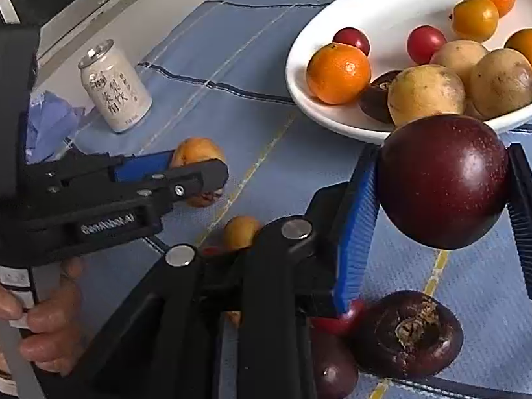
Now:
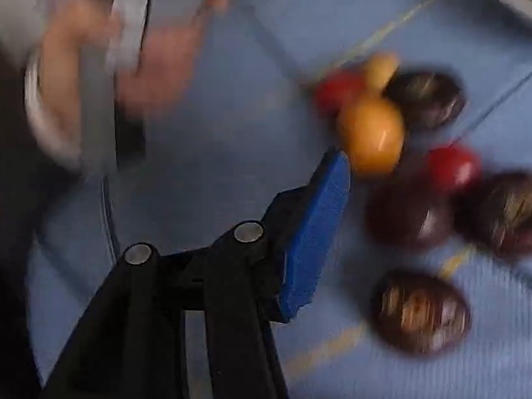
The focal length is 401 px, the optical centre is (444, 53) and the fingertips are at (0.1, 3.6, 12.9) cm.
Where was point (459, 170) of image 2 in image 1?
[344, 311]
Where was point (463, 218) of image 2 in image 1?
[363, 357]
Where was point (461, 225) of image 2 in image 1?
[364, 363]
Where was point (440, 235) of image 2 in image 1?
[349, 378]
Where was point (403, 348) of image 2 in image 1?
out of view
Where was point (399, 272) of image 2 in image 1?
out of view
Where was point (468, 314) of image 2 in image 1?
out of view
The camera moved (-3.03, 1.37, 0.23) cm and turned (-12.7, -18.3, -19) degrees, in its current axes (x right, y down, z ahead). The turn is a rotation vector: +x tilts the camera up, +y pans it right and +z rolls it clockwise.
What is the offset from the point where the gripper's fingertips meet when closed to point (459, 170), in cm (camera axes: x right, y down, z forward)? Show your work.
Match in image 1: (344, 311)
Lens distortion: too large to triangulate
Depth by eye ≈ 17.5 cm
Right of the camera ≈ 0.7 cm
Down from the camera ≈ 5.3 cm
From the fingertips = (right, down, depth) - fingertips = (0.7, 5.3, 17.5) - (0.1, 3.6, 12.9) = (0.6, 1.7, 4.6) cm
Between the fingers? no
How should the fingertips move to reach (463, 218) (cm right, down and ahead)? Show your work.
Match in image 1: (363, 357)
Lens distortion: too large to triangulate
Depth by eye ≈ 16.2 cm
Right of the camera ≈ 0.8 cm
Down from the camera ≈ 7.1 cm
From the fingertips = (right, down, depth) - fingertips = (0.8, 7.1, 16.2) - (0.1, 3.6, 12.9) = (0.7, 3.5, 3.3) cm
Between the fingers? no
